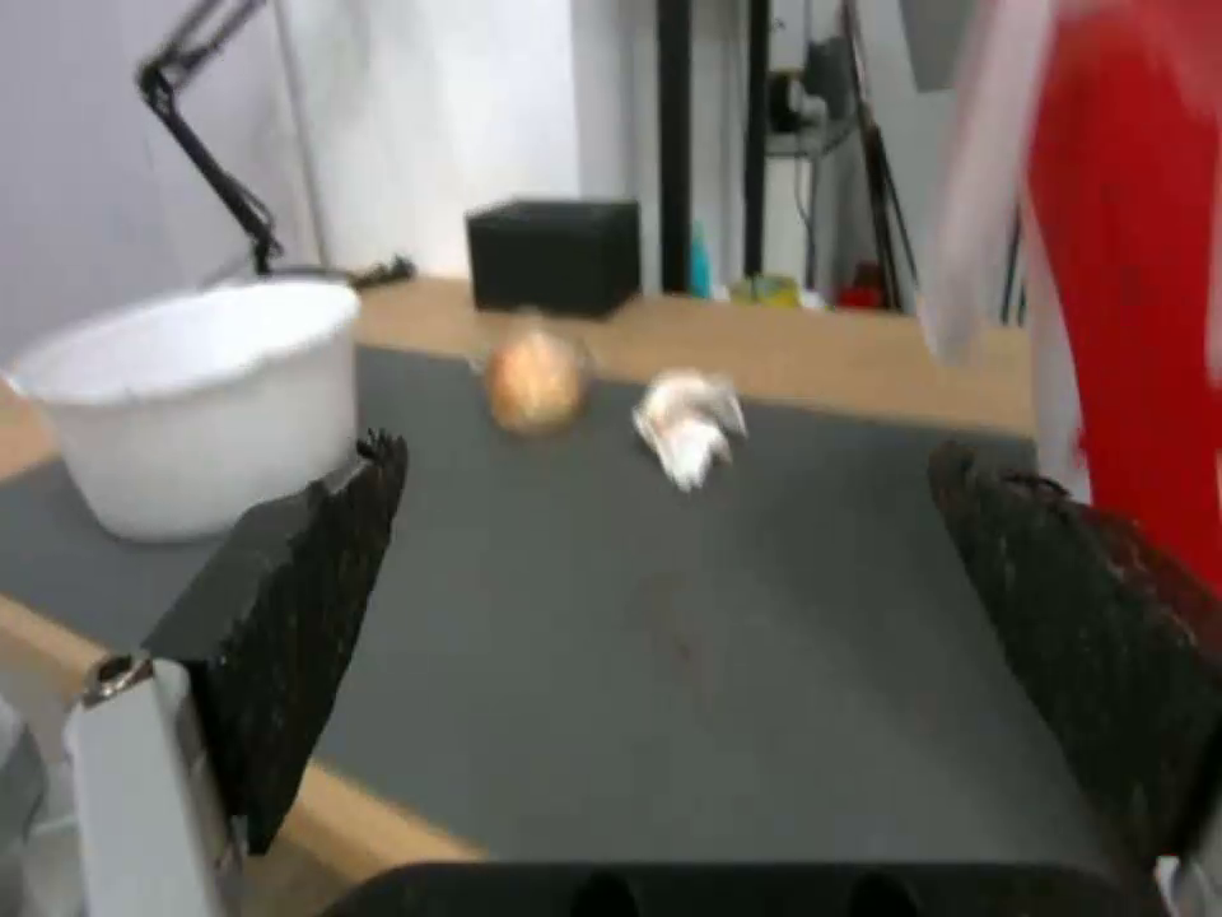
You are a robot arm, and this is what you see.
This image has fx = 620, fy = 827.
- Teleop here, how wide is the white tissue at column 685, row 415 so I can set the jaws?
- Approximately 7.6 cm
- How far off is the white tissue at column 685, row 415 from the white bowl at column 197, row 405?
- Approximately 33.2 cm
- Find the depth of the white tissue at column 685, row 415.
- Approximately 48.1 cm
